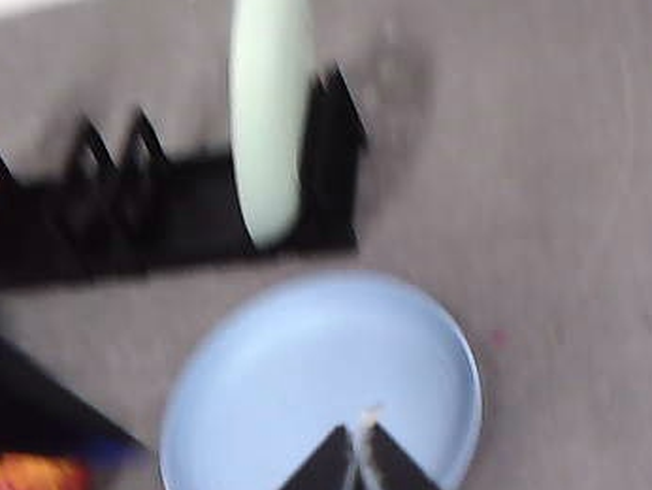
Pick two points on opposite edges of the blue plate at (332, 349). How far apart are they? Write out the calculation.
True span ~ 19.8 cm
Edges: (162, 437), (474, 361)
Span in the image = sqrt((474 - 162)**2 + (437 - 361)**2) = 321 px
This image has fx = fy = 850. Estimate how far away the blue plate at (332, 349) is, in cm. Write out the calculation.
Depth = focal length * true span / span in the image = 850 * 19.8 / 321 = 52.4 cm
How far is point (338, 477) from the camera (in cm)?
10.8
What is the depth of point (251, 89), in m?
0.468
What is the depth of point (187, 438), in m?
0.530
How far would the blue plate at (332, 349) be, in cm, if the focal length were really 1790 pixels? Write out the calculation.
Depth = focal length * true span / span in the image = 1790 * 19.8 / 321 = 110.4 cm
